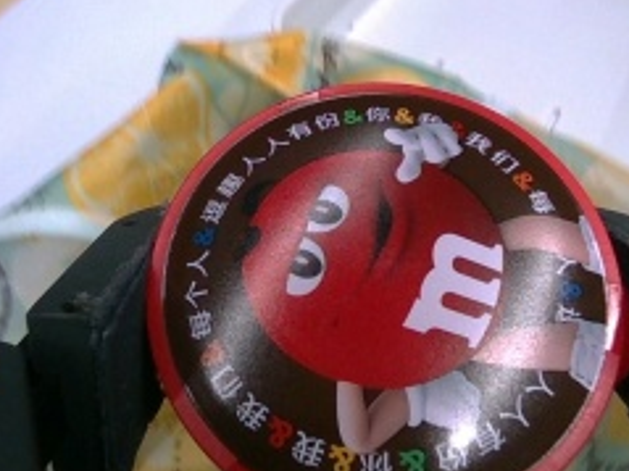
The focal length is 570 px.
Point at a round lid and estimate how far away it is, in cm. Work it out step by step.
Pixel: (385, 285)
Endpoints: (148, 301), (619, 301)
Size in the image = 619 − 148 = 471 px
Real size ≈ 6.0 cm
Depth = focal length × real size / size in the image = 570 × 6.0 / 471 = 7.3 cm
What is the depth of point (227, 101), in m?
0.188
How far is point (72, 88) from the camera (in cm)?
32.4
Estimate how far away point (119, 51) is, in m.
0.336
